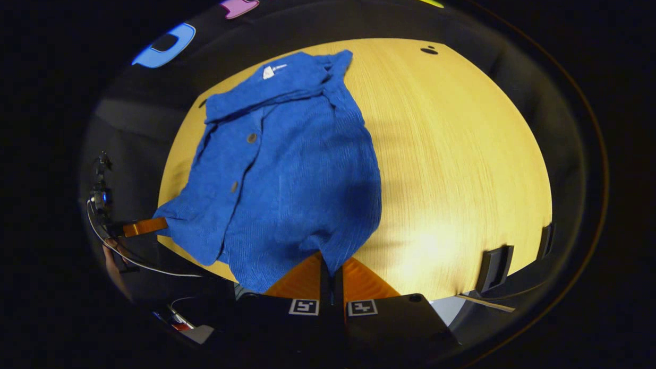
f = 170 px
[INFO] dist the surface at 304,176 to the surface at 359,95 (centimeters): 19.1
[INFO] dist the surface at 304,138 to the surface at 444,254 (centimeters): 27.1
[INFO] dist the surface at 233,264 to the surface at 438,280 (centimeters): 30.0
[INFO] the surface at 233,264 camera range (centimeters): 21.3
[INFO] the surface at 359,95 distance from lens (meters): 0.261
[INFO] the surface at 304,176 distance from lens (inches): 9.2
